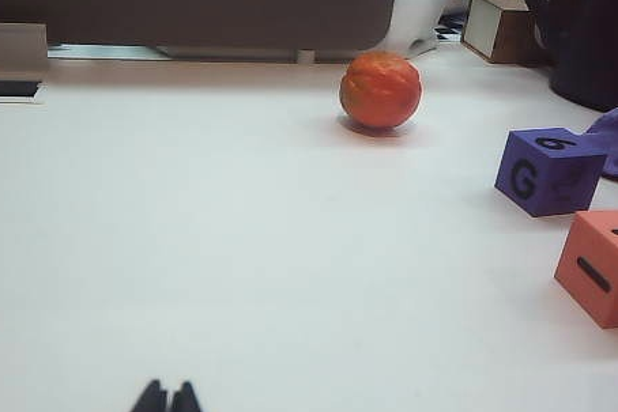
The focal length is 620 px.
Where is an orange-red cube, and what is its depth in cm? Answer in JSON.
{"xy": [607, 267], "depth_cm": 36.2}
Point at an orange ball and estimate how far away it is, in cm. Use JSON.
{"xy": [380, 86], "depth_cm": 57.8}
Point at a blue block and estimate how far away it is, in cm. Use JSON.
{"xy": [550, 172], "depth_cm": 46.2}
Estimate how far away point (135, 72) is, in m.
0.743
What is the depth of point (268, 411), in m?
0.301
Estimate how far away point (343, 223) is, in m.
0.458
